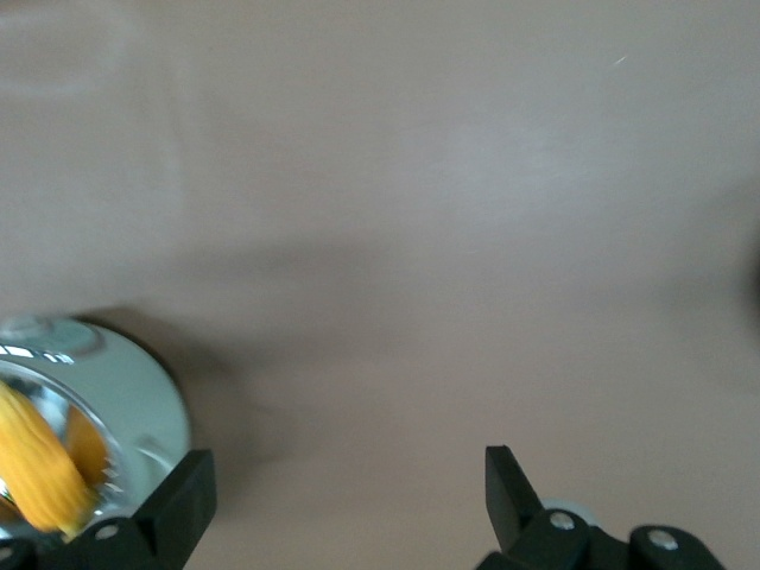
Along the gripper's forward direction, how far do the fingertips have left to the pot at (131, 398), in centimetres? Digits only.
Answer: 25.6
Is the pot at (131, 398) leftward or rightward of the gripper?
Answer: left
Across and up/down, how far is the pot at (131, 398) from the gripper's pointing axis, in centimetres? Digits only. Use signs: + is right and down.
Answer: -22.1, 7.4
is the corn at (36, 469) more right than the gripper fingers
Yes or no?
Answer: No.
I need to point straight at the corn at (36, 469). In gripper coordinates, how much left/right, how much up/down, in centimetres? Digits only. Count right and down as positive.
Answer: -29.6, 13.1
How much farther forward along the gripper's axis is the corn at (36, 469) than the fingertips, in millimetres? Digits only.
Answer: 232
